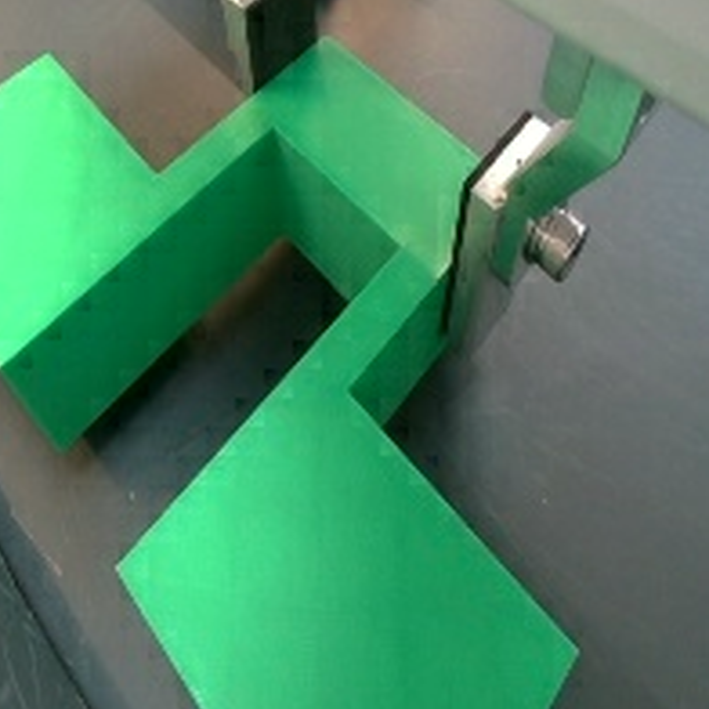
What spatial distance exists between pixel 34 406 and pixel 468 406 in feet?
0.359

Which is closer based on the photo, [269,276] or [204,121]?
[269,276]

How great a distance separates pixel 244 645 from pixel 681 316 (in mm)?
137

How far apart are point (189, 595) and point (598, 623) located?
0.091 meters

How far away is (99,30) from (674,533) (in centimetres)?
22.4

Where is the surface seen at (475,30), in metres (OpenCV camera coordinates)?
(0.045, -0.090, 0.208)

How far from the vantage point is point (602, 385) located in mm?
153

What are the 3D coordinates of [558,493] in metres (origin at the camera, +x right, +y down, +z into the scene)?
(0.051, 0.026, 0.141)

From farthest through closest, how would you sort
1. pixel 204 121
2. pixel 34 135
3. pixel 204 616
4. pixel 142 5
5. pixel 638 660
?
pixel 142 5
pixel 204 121
pixel 34 135
pixel 638 660
pixel 204 616

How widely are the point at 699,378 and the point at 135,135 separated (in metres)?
0.181

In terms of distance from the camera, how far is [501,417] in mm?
149

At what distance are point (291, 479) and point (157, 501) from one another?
1.83 inches

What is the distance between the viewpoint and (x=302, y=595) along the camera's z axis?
0.103 metres

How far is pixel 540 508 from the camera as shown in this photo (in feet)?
0.460

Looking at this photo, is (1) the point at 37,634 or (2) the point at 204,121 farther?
(2) the point at 204,121

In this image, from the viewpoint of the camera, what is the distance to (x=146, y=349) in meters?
0.156

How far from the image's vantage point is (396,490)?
0.366 ft

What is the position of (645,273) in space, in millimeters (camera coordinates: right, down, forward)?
(86, -18, 167)

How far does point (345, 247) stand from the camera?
0.513 feet

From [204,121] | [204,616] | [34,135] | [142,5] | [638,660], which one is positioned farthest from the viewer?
[142,5]

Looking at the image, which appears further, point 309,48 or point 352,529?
point 309,48

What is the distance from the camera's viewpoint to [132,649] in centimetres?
12.6

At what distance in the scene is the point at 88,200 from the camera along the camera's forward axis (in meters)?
0.142
